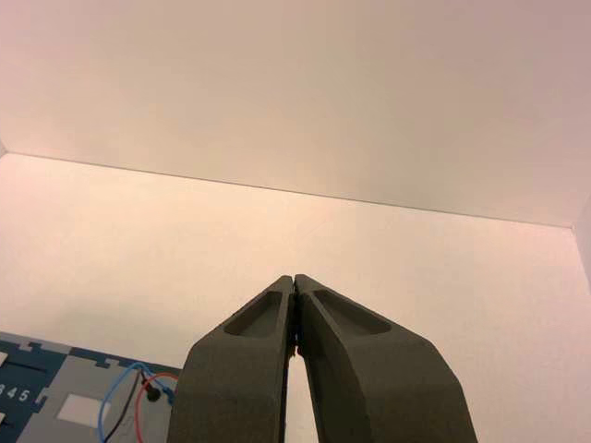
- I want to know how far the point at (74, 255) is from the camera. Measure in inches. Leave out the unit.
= 24.7
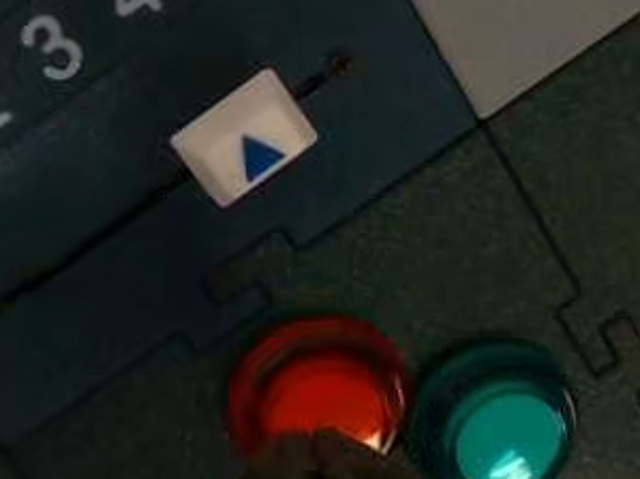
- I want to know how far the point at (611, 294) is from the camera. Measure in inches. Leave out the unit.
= 6.7
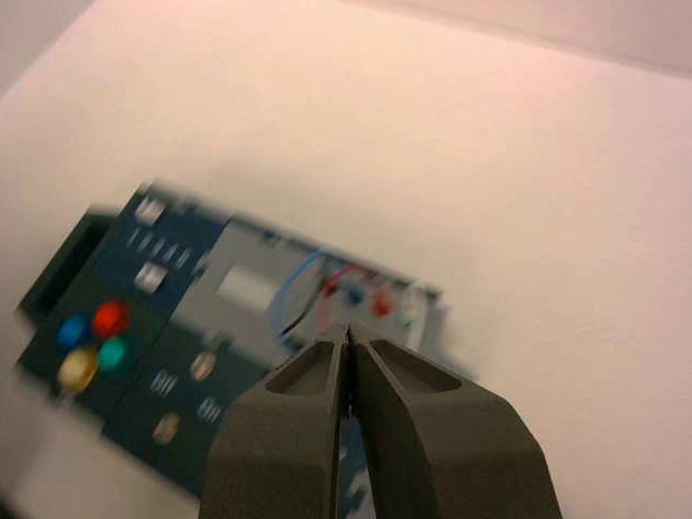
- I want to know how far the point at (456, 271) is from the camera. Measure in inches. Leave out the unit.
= 18.1
